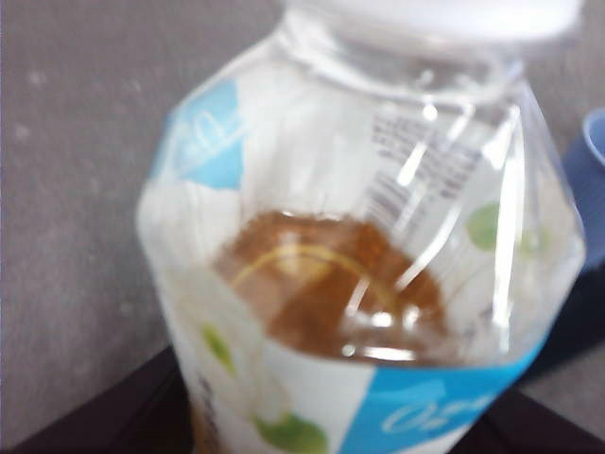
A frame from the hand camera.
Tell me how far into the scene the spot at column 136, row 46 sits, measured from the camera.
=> 42.6 cm from the camera.
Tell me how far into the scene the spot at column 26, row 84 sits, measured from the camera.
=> 36.7 cm from the camera.
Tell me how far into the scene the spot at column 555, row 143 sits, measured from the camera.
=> 44.8 cm from the camera.
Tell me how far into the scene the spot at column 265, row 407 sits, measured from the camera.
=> 7.0 cm from the camera.
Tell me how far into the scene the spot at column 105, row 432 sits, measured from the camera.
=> 7.2 cm from the camera.
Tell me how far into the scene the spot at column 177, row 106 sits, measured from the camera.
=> 38.4 cm from the camera.
